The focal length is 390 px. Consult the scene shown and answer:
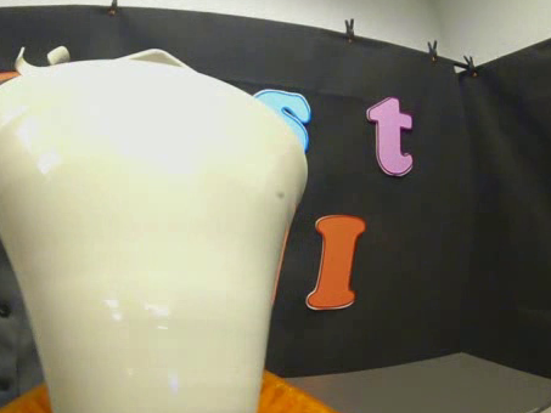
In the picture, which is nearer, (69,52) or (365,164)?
(69,52)

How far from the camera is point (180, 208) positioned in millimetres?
84

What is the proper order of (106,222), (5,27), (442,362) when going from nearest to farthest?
(106,222) < (442,362) < (5,27)

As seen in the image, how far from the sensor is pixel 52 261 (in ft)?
0.246

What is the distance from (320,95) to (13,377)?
1230 mm

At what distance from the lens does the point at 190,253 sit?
0.083 meters

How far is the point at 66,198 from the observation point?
7.6 cm

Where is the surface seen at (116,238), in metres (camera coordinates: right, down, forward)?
(-0.033, 0.008, 0.077)

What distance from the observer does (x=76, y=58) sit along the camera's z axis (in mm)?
1027

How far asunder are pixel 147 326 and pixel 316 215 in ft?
3.786

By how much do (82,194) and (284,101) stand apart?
3.975 feet

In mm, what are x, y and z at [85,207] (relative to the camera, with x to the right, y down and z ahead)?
(-40, 0, 77)

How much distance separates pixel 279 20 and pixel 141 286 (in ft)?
4.715

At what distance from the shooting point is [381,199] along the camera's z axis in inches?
50.77

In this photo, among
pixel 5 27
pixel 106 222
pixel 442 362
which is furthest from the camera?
pixel 5 27

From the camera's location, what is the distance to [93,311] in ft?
0.241

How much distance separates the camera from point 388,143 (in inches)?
52.04

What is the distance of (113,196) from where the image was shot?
0.258 ft

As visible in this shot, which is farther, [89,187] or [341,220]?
[341,220]

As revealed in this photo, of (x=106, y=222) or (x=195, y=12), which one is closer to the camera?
(x=106, y=222)

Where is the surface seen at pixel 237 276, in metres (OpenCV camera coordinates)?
(-0.008, 0.019, 0.091)

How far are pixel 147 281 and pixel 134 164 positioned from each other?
0.097 feet

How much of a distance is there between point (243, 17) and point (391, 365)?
58.59 inches
